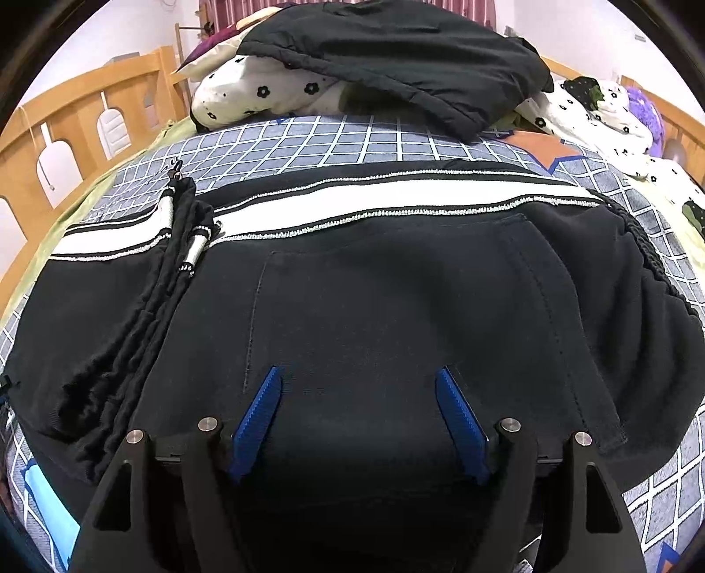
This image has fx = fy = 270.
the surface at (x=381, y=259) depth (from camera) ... 15.0 cm.
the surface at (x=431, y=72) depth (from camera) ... 26.9 cm.
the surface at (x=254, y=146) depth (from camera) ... 34.0 cm.
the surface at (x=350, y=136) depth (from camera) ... 32.7 cm.
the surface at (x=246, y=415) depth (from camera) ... 8.3 cm.
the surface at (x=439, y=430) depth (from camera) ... 9.7 cm.
